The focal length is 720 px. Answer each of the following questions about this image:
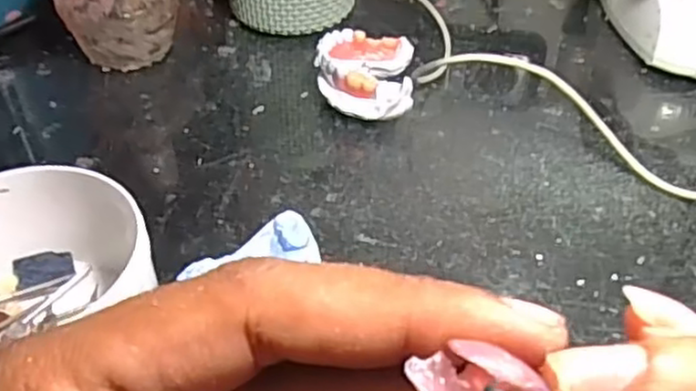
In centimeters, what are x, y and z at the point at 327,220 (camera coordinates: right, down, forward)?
(-1.0, 1.3, 36.2)

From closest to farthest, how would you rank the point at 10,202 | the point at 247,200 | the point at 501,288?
the point at 10,202
the point at 501,288
the point at 247,200

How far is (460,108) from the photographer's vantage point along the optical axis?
436mm

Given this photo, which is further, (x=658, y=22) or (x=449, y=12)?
(x=449, y=12)

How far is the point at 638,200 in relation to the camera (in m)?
0.377

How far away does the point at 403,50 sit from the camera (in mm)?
441

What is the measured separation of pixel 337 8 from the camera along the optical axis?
0.488m

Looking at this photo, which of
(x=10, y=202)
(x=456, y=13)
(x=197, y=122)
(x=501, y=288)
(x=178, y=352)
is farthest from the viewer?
(x=456, y=13)

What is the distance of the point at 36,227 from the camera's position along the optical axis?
30.2 cm

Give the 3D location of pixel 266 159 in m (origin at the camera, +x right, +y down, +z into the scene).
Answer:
(-0.045, -0.020, 0.398)

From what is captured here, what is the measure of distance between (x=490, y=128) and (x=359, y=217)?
107 millimetres

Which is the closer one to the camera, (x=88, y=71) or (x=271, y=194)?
(x=271, y=194)

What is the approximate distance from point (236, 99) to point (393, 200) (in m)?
0.128

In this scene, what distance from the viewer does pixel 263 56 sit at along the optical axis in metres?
0.476

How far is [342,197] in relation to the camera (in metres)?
0.375

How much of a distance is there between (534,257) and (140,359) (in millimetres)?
266

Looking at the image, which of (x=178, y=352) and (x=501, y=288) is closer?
(x=178, y=352)

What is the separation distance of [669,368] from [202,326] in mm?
69

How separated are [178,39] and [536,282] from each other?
30.0cm

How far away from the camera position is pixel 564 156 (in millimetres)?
402

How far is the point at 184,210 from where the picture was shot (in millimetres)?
368

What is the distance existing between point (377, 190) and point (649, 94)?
0.201 metres

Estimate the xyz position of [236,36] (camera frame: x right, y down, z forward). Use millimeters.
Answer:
(-76, -110, 496)
